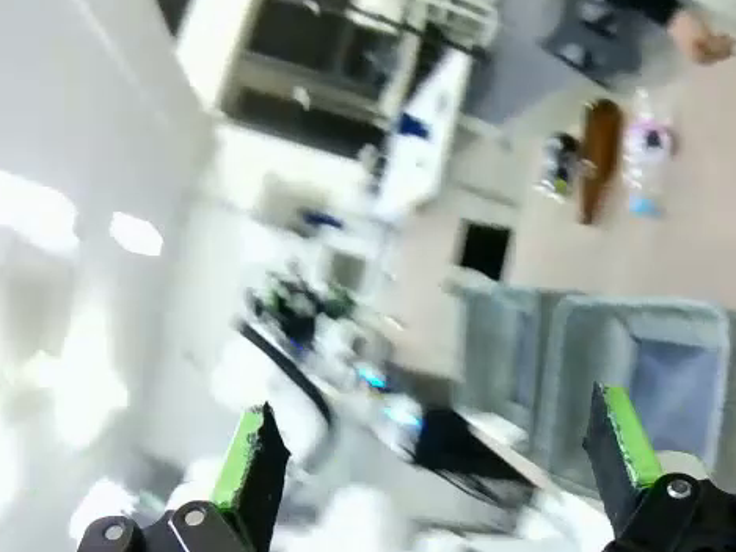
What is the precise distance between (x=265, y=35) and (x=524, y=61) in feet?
9.215

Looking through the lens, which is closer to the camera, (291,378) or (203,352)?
(291,378)

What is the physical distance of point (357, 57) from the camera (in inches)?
214.10

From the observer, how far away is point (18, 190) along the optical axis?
2.248 m

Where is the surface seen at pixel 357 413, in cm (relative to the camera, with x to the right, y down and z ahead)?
(-4.5, 51.4, 210.8)

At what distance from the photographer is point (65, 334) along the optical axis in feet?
9.758

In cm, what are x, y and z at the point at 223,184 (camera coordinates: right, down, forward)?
(-138.1, -86.6, 530.0)

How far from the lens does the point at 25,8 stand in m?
1.886

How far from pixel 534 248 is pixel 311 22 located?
5074mm

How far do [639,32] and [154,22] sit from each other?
284.9 cm

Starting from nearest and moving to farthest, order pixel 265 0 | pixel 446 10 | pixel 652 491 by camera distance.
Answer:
pixel 652 491 → pixel 446 10 → pixel 265 0

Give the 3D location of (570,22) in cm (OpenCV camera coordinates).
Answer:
(93.6, -120.0, 240.1)

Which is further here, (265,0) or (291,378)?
(265,0)

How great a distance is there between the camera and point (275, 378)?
91.2cm

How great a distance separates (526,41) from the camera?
12.152 feet

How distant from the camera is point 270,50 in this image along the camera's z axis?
5.306 metres

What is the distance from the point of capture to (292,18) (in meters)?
5.312

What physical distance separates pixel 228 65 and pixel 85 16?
104.58 inches

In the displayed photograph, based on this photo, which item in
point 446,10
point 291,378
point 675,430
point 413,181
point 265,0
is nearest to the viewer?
point 675,430

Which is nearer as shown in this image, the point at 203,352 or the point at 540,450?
the point at 540,450

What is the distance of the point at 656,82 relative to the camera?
2.020 m

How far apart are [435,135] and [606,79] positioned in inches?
42.65

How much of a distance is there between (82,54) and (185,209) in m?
2.477
